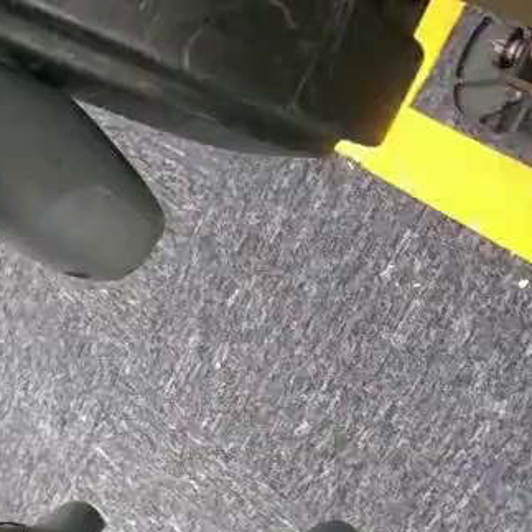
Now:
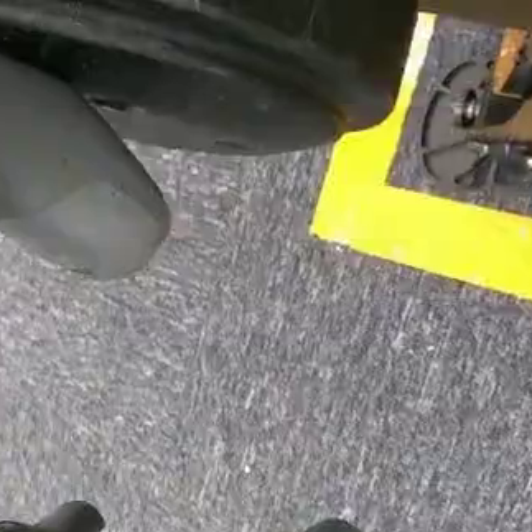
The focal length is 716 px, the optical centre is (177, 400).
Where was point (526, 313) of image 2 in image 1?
[515, 270]
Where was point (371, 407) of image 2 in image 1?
[347, 330]
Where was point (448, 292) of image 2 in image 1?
[447, 232]
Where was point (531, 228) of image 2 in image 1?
out of view
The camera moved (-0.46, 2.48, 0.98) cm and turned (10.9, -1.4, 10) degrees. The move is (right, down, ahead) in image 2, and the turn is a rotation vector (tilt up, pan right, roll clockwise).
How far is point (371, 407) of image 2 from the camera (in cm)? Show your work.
Match in image 1: (347, 330)
Lens distortion: small
Corrected for the turn = (347, 330) rotated by (-10.9, 1.4, -10) degrees = (362, 436)
Shift in y = 436 − 407 = 29 px
Pixels from centre = 436 − 400 = 36 px
Depth = (focal length × move down − pixels from centre × move ahead) / shift = (716 × 2.48 − 36 × 0.98) / 29 = (1775.68 − 35.28) / 29 = 1740.4 / 29 = 60.0 cm
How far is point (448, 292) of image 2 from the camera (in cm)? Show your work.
Match in image 1: (447, 232)
Lens distortion: small
Corrected for the turn = (447, 232) rotated by (-10.9, 1.4, -10) degrees = (437, 325)
Shift in y = 325 − 292 = 33 px
Pixels from centre = 325 − 400 = -75 px
Depth = (focal length × move down − pixels from centre × move ahead) / shift = (716 × 2.48 − (-75) × 0.98) / 33 = (1775.68 − (-73.5)) / 33 = 1849.18 / 33 = 56.0 cm
